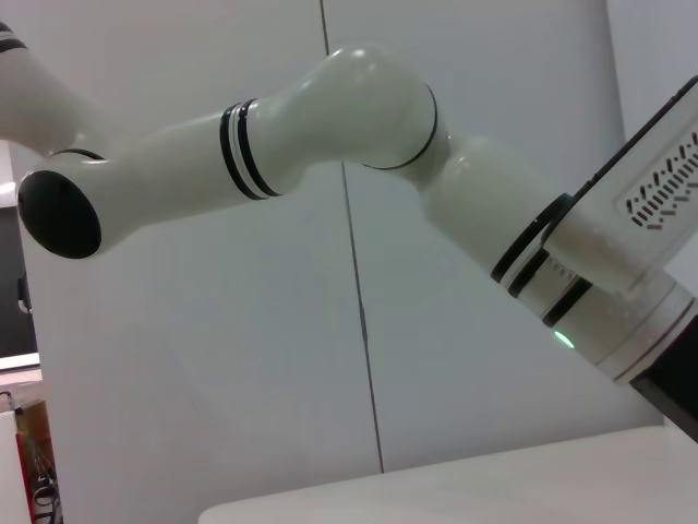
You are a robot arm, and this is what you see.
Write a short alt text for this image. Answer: A jointed white robot arm in front of pale grey panels.
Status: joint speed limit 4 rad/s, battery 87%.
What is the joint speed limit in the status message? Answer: 4 rad/s
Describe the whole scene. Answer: A glossy white robot arm with black rings stretches across the view, with a small green light glowing near its end. Behind it are smooth pale panels with a dark seam between them, and a white surface lies below. Some cluttered items are partly visible at the left edge.
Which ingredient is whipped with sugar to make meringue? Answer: Egg whites
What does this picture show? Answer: It shows a white robot arm with black bands reaching across in front of plain pale panels.
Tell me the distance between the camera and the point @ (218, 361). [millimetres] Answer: 818
